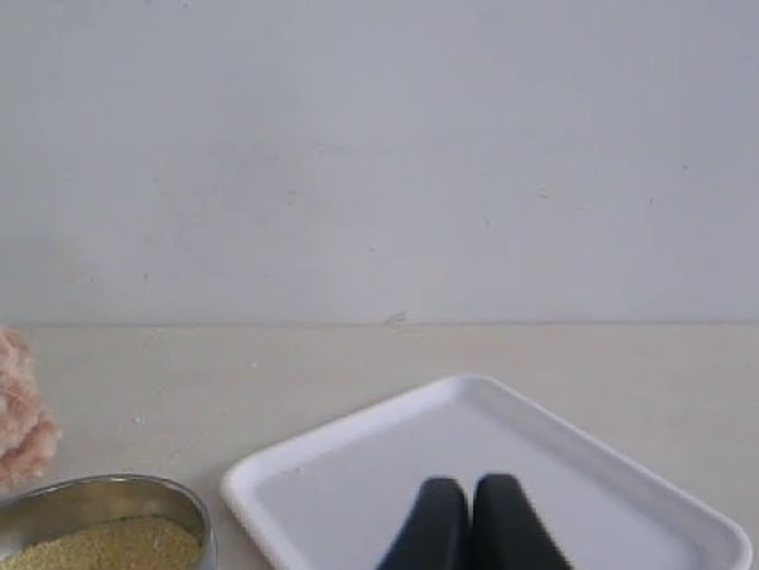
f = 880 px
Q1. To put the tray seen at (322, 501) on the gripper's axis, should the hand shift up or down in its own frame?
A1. down

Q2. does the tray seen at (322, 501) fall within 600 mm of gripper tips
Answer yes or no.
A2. yes

